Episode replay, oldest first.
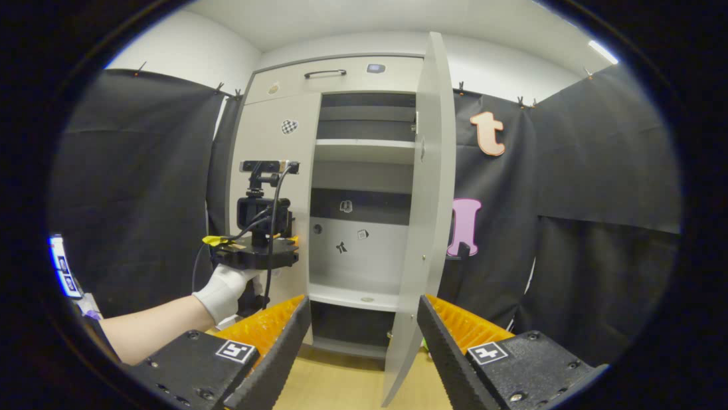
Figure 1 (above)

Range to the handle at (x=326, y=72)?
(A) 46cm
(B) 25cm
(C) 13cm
B
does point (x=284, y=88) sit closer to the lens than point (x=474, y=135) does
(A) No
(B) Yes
B
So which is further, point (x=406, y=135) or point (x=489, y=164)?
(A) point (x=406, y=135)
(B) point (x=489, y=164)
B
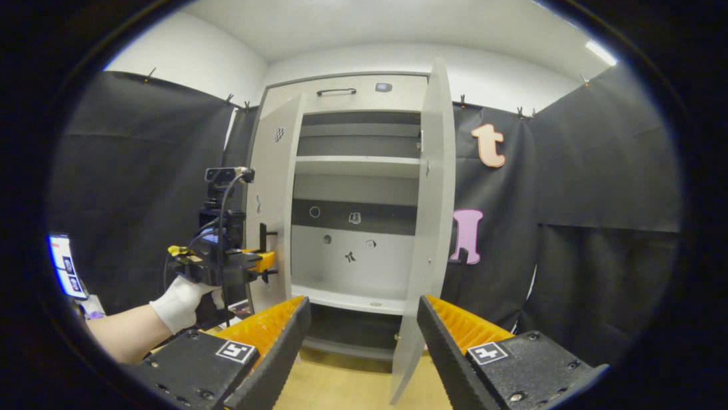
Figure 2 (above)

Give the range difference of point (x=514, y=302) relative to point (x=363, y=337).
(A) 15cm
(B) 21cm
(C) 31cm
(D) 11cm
D
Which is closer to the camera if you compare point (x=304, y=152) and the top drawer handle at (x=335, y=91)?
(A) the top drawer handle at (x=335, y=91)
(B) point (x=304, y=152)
A
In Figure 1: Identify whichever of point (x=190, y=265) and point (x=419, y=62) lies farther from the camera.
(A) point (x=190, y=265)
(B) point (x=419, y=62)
A
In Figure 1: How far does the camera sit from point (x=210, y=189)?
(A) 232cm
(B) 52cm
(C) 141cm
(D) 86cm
B
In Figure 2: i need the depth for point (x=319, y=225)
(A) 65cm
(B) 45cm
B
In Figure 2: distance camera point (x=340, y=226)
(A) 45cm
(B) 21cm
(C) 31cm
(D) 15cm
A
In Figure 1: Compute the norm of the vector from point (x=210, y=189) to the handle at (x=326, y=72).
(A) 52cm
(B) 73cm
A
